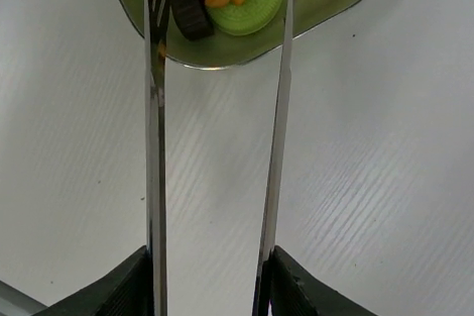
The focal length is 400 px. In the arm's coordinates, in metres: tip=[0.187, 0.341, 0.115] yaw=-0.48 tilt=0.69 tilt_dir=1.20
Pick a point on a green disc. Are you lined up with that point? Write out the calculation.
Green disc: at (249, 7)
Going straight down, the gripper lands at: (225, 200)
Offset right in the image ≈ 0.013 m
Offset up in the image ≈ 0.106 m
Image right, in the arm's axes = (cos(yaw), sin(yaw)) = (cos(-0.48), sin(-0.48)) = (0.887, -0.462)
Image up, in the arm's axes = (-sin(yaw), cos(yaw)) = (0.462, 0.887)
Move = offset right × image right + offset up × image up = 0.013 × (0.887, -0.462) + 0.106 × (0.462, 0.887) = (0.061, 0.088) m
Goal = tip + move = (0.187, 0.341) + (0.061, 0.088) = (0.248, 0.429) m
Length of the move = √(0.061² + 0.088²) = 0.107 m
Lined up (within 0.02 m)? 0.107 ≥ 0.02, so no
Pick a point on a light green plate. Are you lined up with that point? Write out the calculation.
Light green plate: at (199, 56)
Going straight down, the gripper lands at: (225, 200)
Offset right in the image ≈ -0.013 m
Offset up in the image ≈ 0.081 m
Image right, in the arm's axes = (cos(yaw), sin(yaw)) = (cos(-0.48), sin(-0.48)) = (0.887, -0.462)
Image up, in the arm's axes = (-sin(yaw), cos(yaw)) = (0.462, 0.887)
Move = offset right × image right + offset up × image up = -0.013 × (0.887, -0.462) + 0.081 × (0.462, 0.887) = (0.026, 0.078) m
Goal = tip + move = (0.187, 0.341) + (0.026, 0.078) = (0.213, 0.419) m
Length of the move = √(0.026² + 0.078²) = 0.082 m
Lined up (within 0.02 m)? 0.082 ≥ 0.02, so no
